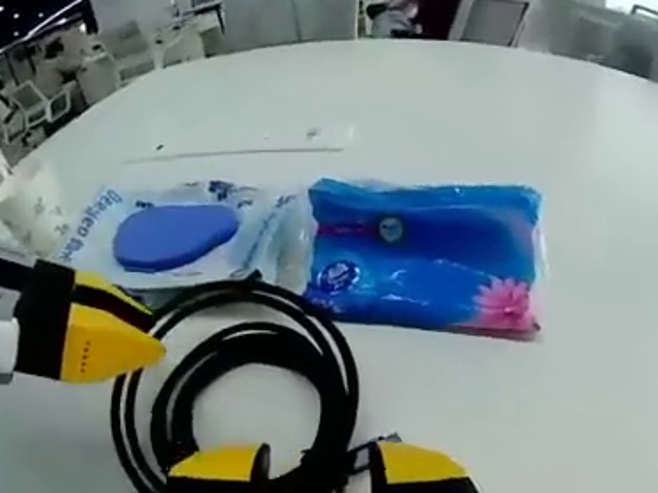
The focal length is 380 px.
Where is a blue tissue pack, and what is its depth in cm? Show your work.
Pixel: (443, 258)
Opposite edges: (421, 328), (426, 186)
Size in the image = sqrt((426 - 421)^2 + (328 - 186)^2) = 142 px
Real size: about 7.8 cm
Depth = focal length * real size / size in the image = 380 * 7.8 / 142 = 20.9 cm
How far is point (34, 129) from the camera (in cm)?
289.6
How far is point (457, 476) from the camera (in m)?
0.081
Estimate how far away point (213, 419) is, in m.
0.175
